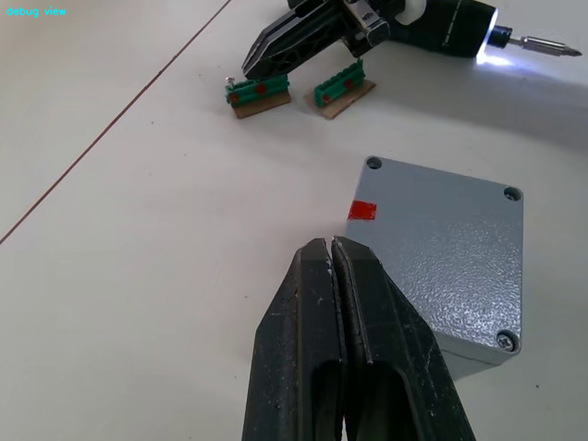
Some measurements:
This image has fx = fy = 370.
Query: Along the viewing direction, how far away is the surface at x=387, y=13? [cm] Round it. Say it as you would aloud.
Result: Twenty-four centimetres.
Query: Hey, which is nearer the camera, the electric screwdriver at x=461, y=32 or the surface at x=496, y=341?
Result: The surface at x=496, y=341.
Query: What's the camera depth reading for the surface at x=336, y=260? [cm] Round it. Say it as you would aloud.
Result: Eight centimetres.
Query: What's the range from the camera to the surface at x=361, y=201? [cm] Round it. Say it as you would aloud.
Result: Fifteen centimetres.
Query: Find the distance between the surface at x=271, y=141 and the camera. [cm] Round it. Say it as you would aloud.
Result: Twenty-six centimetres.
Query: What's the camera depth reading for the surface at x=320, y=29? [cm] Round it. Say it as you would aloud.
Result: Twenty-three centimetres.
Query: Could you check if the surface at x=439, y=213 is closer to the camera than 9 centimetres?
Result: No.
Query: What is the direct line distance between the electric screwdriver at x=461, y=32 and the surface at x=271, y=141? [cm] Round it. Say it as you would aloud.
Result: Seventeen centimetres.
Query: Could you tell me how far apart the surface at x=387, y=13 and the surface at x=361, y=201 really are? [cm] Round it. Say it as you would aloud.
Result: Sixteen centimetres.
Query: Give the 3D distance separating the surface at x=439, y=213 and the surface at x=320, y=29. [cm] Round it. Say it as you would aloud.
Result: Fifteen centimetres.
